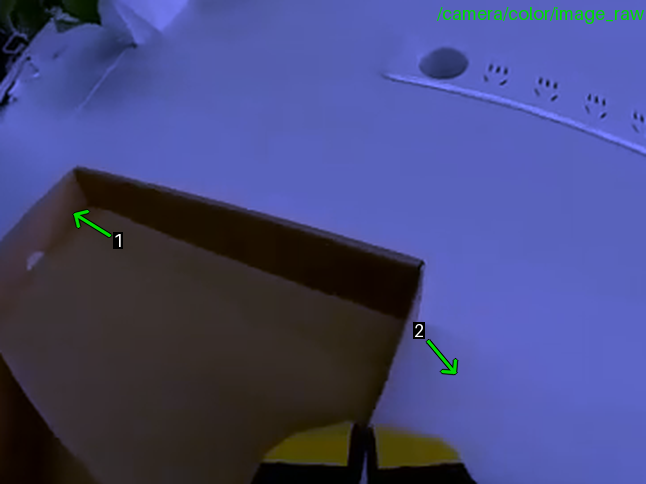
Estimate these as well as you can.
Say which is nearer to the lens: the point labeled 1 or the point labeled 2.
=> point labeled 2
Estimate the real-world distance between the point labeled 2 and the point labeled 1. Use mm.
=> 318
